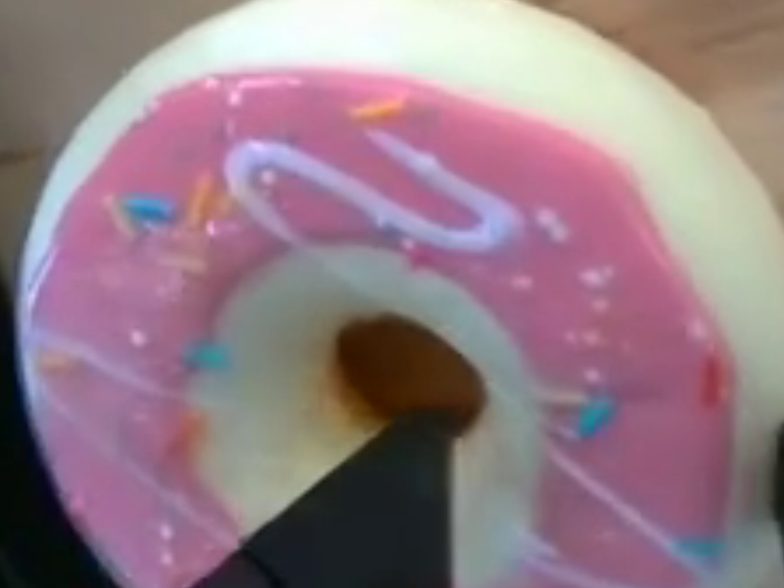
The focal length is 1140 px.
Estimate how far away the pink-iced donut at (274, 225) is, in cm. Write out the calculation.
Real size ~ 7.5 cm
Opposite edges: (42, 192), (771, 471)
Size in the image = sqrt((771 - 42)**2 + (471 - 192)**2) = 781 px
Depth = focal length * real size / size in the image = 1140 * 7.5 / 781 = 10.9 cm
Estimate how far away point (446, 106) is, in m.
0.097
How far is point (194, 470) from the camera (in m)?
0.115
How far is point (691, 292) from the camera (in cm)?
9.9
